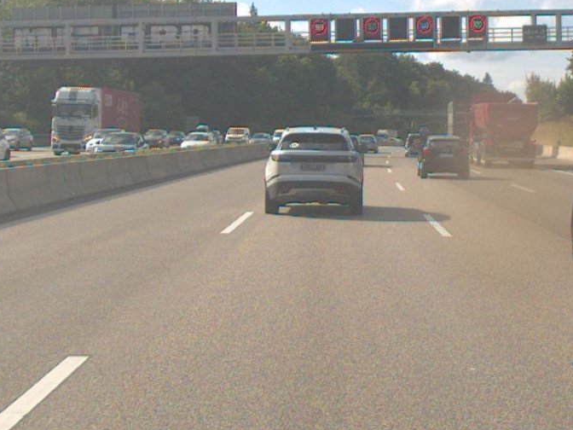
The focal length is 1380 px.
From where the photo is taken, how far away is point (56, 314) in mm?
11882

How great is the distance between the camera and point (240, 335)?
35.4 ft

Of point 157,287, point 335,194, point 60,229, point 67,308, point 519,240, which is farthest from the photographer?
point 335,194

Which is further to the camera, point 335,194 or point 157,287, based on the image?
point 335,194

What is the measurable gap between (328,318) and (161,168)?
1371 inches

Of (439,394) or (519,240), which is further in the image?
(519,240)

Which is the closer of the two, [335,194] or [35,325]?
[35,325]

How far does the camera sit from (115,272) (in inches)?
609

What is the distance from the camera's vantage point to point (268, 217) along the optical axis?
25636 millimetres

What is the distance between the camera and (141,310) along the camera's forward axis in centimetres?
1221

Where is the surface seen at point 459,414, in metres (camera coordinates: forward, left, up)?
(7.78, -0.97, -1.07)

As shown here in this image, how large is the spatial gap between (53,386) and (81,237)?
39.4ft

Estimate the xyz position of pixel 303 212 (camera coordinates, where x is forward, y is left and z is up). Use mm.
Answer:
(27427, -340, 56)

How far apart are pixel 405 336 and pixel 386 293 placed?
2.94m

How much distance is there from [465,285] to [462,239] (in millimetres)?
6161

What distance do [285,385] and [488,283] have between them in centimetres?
629

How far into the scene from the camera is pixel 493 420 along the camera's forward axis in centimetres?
764

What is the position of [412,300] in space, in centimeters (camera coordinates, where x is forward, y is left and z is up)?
(1300, -119, -77)

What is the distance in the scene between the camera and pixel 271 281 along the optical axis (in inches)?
576

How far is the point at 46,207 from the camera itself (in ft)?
92.5

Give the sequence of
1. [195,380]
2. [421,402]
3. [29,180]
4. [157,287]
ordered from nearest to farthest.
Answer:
[421,402], [195,380], [157,287], [29,180]

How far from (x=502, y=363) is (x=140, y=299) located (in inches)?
180

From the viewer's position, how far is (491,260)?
56.3 feet
